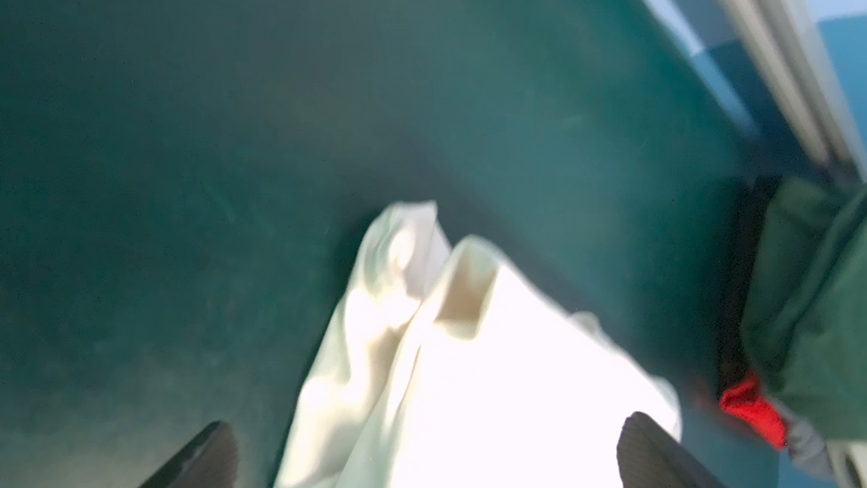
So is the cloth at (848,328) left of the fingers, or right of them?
right
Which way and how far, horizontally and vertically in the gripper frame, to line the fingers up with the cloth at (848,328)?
right: 36.5 cm and down: 16.1 cm
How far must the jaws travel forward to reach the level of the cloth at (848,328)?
approx. 18.4 cm
